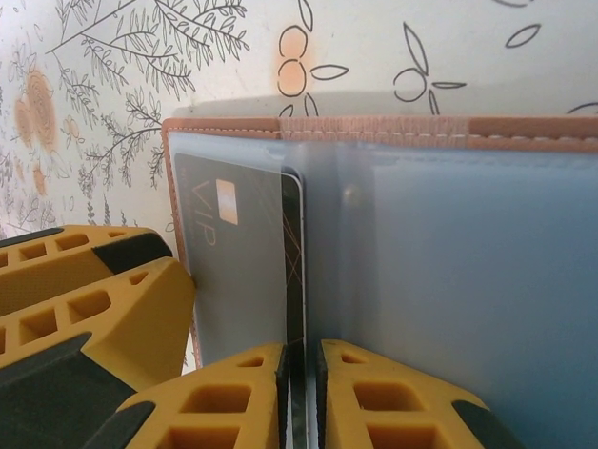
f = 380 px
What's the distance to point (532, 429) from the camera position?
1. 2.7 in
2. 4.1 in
1.

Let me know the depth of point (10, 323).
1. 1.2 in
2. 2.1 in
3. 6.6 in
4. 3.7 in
4.

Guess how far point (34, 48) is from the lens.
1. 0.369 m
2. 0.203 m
2.

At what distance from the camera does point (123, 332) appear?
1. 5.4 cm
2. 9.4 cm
2.

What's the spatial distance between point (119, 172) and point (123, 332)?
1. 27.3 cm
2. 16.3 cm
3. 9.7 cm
3.

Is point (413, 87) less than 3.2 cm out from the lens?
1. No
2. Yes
1.

